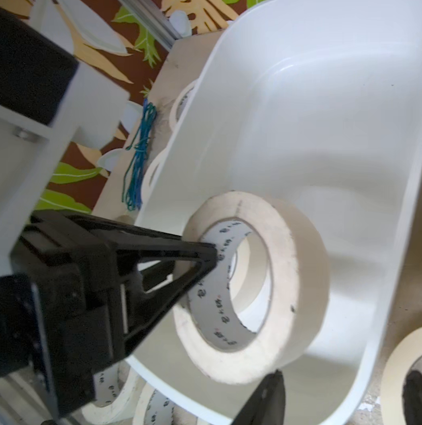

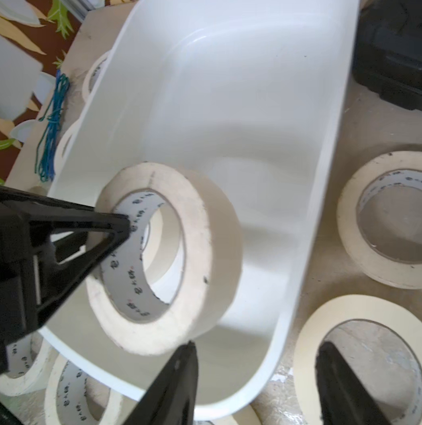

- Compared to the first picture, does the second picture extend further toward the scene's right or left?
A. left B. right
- B
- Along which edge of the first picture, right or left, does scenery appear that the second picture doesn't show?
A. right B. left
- B
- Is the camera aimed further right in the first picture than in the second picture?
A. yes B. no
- B
